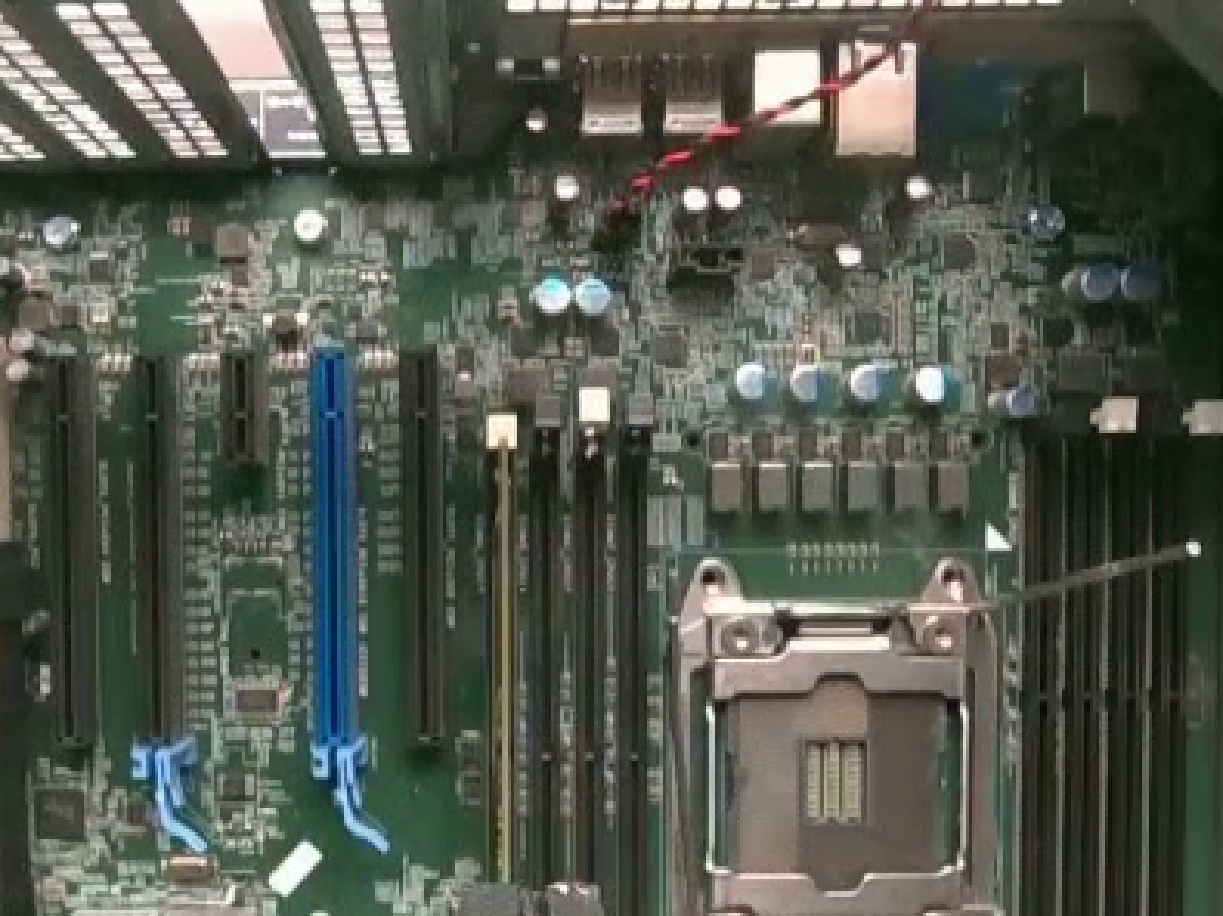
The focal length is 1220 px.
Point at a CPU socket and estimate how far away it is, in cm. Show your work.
Location: (828, 725)
Opposite edges: (667, 778), (989, 778)
Span in pixels = 989 - 667 = 322 px
Actual span ~ 7.6 cm
Depth = focal length * actual span / span in pixels = 1220 * 7.6 / 322 = 28.8 cm
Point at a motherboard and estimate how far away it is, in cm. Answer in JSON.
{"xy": [500, 524], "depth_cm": 26.4}
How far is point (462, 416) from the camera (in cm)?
28.4
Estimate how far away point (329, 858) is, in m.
0.29
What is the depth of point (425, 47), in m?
0.21
